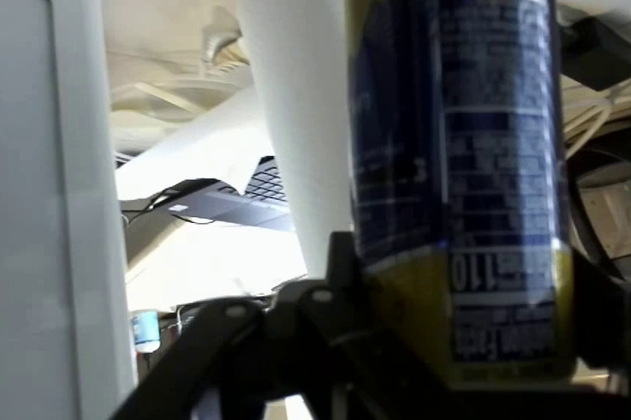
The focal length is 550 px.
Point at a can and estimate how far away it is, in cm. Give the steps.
Location: (458, 169)
Opposite edges: (351, 165), (562, 153)
Size in pixels = √((562 - 351)² + (165 - 153)²) = 211 px
True size ≈ 4.9 cm
Distance from the camera = focal length · true size / size in pixels = 550 · 4.9 / 211 = 12.8 cm
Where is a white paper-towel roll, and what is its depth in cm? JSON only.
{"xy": [290, 15], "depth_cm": 34.3}
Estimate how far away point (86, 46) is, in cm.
28.8
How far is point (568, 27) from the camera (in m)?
0.474
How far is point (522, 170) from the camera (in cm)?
12.0
